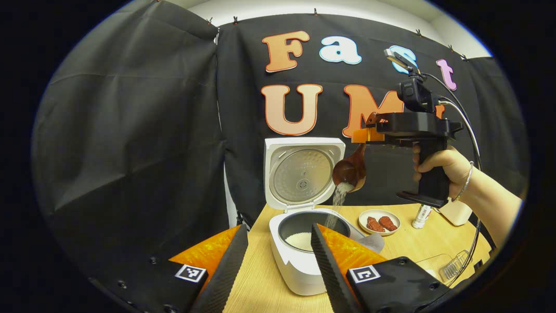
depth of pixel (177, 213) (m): 0.60
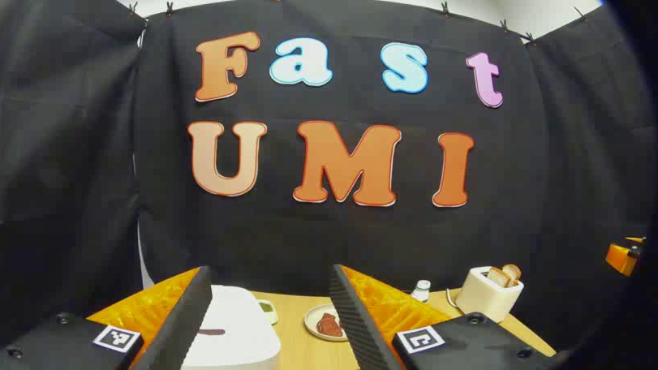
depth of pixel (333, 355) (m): 0.46
